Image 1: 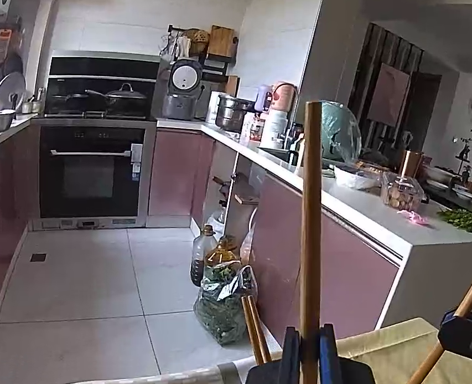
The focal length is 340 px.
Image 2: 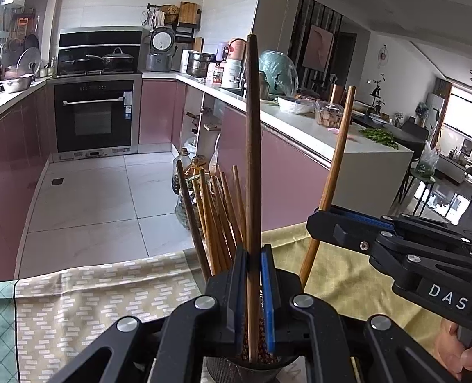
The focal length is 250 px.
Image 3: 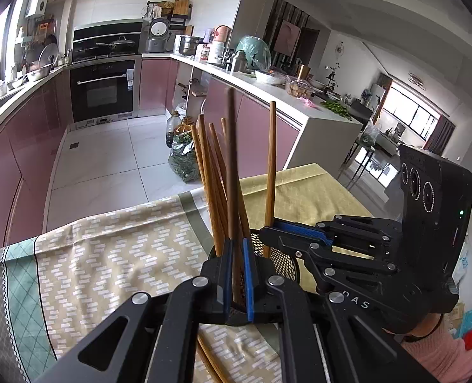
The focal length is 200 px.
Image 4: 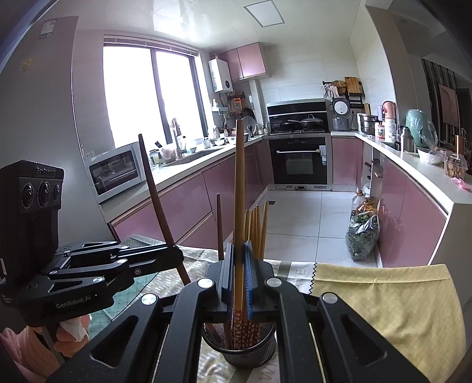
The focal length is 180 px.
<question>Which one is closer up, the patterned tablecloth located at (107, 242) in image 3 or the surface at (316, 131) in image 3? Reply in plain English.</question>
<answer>Of the patterned tablecloth located at (107, 242) in image 3 and the surface at (316, 131) in image 3, the shallower in depth is the patterned tablecloth located at (107, 242) in image 3.</answer>
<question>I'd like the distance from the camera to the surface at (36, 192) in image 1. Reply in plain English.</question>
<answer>The depth of the surface at (36, 192) in image 1 is 2.10 m.</answer>
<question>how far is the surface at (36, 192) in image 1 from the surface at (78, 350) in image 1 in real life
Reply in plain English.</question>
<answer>The surface at (78, 350) in image 1 and the surface at (36, 192) in image 1 are 1.29 m apart.</answer>
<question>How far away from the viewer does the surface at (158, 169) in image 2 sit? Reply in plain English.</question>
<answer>The camera is separated from the surface at (158, 169) in image 2 by 2.17 m.</answer>
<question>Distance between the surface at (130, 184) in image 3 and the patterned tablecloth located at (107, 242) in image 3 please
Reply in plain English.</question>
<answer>Between the surface at (130, 184) in image 3 and the patterned tablecloth located at (107, 242) in image 3, the distance is 1.22 m.</answer>
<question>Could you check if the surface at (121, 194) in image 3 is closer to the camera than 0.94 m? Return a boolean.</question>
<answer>False</answer>
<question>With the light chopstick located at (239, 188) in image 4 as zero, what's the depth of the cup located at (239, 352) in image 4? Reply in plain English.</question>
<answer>The camera's distance to the cup located at (239, 352) in image 4 is greater than its distance to the light chopstick located at (239, 188) in image 4 by 0.02 m.</answer>
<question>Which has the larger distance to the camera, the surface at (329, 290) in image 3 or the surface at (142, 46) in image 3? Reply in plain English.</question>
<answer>Of the surface at (329, 290) in image 3 and the surface at (142, 46) in image 3, the more remote from the camera is the surface at (142, 46) in image 3.</answer>
